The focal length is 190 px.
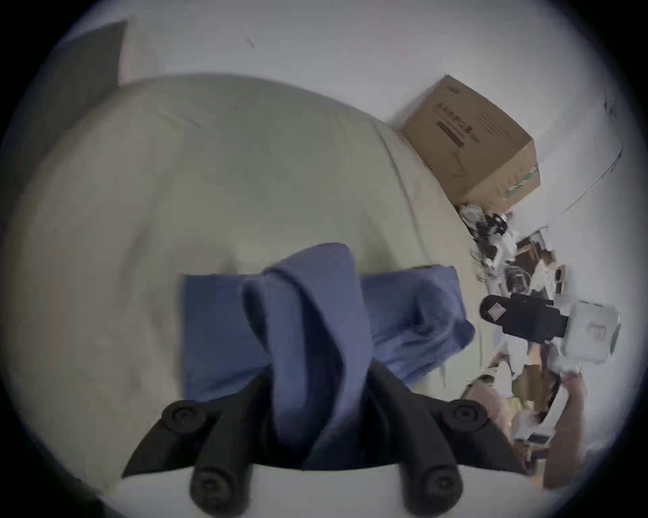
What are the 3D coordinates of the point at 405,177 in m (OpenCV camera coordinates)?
(0.253, -0.258, 0.530)

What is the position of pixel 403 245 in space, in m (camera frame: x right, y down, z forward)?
(0.153, -0.029, 0.349)

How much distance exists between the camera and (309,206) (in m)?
0.281

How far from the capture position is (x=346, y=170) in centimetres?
38.1

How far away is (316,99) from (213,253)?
2.447 ft

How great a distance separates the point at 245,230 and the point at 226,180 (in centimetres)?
9.3

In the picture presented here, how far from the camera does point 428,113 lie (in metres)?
0.737

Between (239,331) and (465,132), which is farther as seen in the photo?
(465,132)

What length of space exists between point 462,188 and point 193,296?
3.067 feet

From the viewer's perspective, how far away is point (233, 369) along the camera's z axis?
144 millimetres

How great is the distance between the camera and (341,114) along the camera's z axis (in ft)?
1.944

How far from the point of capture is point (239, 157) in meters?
0.266

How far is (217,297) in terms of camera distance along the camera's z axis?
165 mm

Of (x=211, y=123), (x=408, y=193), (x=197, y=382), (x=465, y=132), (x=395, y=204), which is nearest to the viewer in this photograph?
(x=197, y=382)

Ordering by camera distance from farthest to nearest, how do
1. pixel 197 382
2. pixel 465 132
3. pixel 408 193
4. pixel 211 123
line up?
pixel 465 132, pixel 408 193, pixel 211 123, pixel 197 382

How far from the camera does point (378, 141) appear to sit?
1.949 ft

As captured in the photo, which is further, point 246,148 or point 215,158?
point 246,148

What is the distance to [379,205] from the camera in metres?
0.372

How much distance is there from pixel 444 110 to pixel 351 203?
0.921m

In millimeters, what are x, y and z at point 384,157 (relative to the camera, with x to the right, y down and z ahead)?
(191, -326, 534)

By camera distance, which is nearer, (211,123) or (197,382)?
(197,382)

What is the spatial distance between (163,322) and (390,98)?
119.8 centimetres

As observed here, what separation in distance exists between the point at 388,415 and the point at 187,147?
1.280 ft
